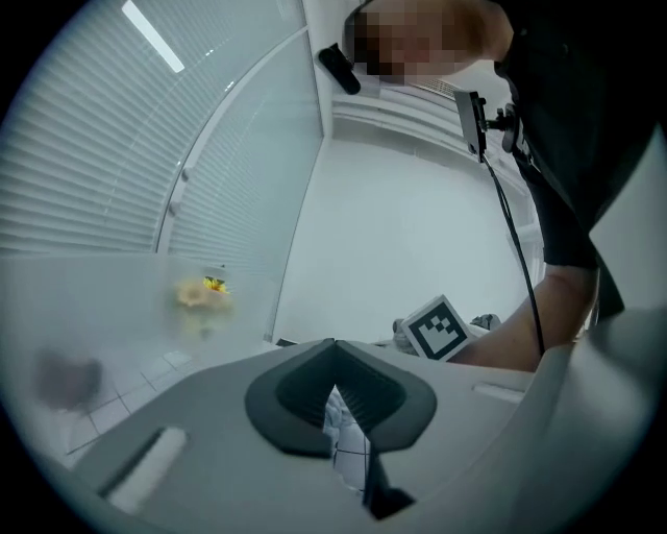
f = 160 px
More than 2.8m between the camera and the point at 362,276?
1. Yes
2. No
2.

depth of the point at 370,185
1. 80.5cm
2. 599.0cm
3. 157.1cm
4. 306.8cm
3.

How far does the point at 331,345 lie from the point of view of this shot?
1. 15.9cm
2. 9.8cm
2.

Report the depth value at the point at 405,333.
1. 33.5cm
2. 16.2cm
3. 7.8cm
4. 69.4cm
2.

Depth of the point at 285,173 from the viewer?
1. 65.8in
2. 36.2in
2.

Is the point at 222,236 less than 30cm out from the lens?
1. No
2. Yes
1.

